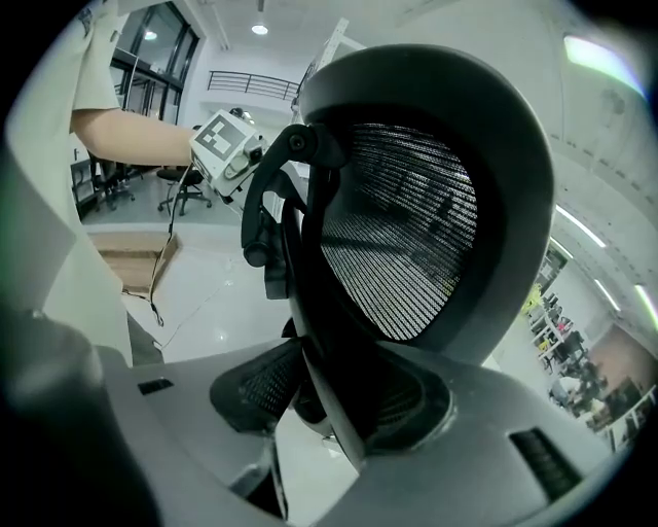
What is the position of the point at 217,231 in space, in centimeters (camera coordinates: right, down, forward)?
(-129.3, -35.8, 153.5)

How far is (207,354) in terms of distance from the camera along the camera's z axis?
0.78 meters

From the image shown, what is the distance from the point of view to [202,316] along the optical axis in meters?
0.94

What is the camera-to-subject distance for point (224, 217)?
1.69m

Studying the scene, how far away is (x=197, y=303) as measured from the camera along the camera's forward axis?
3.265 feet

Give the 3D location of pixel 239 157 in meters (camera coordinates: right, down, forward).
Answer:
(-0.140, -0.159, 0.191)

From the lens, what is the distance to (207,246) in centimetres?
138.7

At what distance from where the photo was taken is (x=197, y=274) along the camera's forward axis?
3.864 feet

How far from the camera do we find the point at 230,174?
0.20 meters

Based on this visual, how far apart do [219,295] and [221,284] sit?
11.8 centimetres

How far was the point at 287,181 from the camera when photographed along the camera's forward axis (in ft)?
0.80
